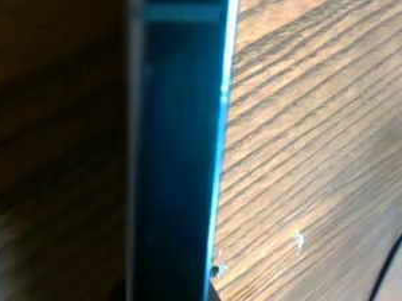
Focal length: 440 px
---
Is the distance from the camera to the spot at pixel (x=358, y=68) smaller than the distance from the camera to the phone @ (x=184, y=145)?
nope
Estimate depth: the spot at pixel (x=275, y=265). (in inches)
8.2
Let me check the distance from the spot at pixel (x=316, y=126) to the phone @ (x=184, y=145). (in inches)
5.3
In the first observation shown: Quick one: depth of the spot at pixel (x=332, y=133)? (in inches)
7.8
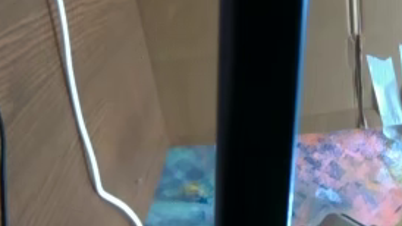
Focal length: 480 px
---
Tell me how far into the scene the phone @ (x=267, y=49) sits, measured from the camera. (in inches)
2.2
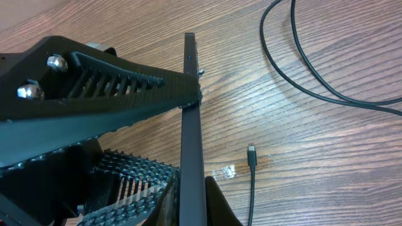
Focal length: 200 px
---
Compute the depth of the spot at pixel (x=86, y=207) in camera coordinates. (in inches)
5.2
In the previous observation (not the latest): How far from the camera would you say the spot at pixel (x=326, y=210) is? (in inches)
46.6
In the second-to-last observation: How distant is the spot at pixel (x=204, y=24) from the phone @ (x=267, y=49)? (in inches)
37.5
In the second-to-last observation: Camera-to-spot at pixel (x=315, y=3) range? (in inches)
37.1
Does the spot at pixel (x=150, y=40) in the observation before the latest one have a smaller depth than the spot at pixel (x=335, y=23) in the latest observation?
nope
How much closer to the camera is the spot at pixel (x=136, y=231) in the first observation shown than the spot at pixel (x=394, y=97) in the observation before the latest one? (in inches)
37.8
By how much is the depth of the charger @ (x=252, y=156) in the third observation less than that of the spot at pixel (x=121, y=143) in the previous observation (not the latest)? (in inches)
20.1
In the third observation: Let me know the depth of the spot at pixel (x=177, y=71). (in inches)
13.2
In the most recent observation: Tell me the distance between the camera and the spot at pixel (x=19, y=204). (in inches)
3.3
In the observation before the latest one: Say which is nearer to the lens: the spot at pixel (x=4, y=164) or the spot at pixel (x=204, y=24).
spot at pixel (x=4, y=164)
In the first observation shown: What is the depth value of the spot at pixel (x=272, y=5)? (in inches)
5.2
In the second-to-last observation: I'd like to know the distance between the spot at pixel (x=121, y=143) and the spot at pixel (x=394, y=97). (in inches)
23.7
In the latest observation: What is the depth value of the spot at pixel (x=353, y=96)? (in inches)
10.4
